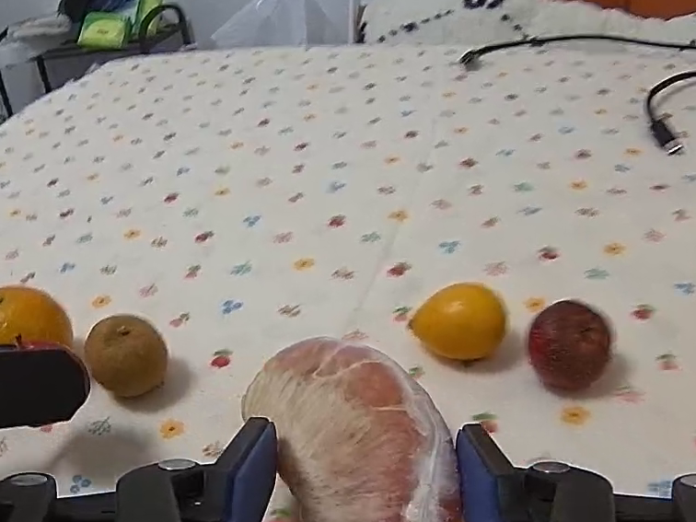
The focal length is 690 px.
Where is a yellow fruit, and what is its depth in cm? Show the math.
Position in the image: (459, 319)
Edge pixels: (433, 352), (493, 292)
Span in pixels = sqrt((493 - 433)**2 + (352 - 292)**2) = 85 px
Actual span ~ 2.6 cm
Depth = focal length * actual span / span in pixels = 690 * 2.6 / 85 = 21.1 cm
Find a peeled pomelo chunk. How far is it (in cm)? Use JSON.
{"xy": [365, 474], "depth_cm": 12.0}
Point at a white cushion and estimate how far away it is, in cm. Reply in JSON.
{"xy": [562, 17], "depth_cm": 70.9}
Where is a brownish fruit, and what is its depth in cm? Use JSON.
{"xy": [125, 354], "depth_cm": 20.2}
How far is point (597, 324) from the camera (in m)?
0.192
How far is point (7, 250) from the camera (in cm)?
30.0
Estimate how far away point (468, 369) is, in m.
0.210
